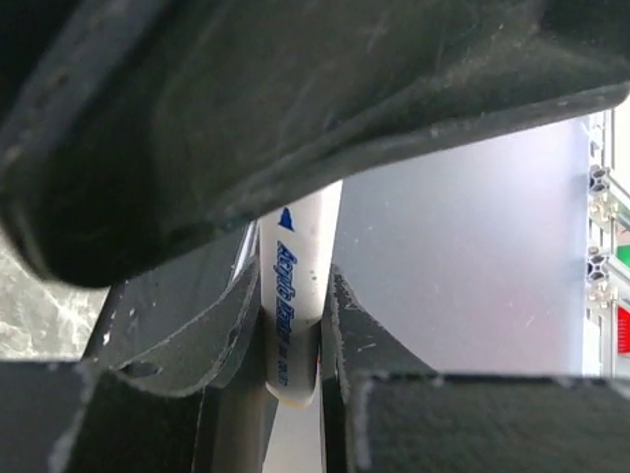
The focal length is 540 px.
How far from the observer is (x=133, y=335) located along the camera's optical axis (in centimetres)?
29.7

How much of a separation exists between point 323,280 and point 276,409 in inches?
10.11

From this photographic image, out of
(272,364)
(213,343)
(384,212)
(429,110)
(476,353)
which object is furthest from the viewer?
(476,353)

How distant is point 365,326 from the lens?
0.322 feet

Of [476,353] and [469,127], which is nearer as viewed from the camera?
[469,127]

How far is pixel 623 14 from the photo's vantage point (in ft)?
0.223

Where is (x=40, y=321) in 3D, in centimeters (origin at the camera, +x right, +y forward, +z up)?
(-13.8, 27.1, -4.3)

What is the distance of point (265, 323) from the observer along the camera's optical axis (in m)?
0.113

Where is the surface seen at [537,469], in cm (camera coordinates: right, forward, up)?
(1.3, 3.3, -1.4)

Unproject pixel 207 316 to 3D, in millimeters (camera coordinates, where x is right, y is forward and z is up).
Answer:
(-20, 102, -15)

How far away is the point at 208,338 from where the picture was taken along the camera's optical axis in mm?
92

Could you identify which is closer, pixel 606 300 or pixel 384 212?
pixel 384 212

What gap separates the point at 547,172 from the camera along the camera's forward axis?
2.011 ft

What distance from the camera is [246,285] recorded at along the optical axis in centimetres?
12.0

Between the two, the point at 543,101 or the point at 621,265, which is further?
the point at 621,265

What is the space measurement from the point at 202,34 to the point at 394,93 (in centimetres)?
2.7

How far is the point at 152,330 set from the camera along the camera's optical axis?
30.4cm

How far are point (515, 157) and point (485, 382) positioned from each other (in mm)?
585

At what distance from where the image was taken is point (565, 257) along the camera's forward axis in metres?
0.607

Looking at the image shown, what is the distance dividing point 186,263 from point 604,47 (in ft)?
0.914

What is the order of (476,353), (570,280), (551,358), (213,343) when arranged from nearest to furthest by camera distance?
(213,343) < (476,353) < (551,358) < (570,280)

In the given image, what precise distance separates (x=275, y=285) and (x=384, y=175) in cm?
34.1

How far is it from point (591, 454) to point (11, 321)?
28.5 cm
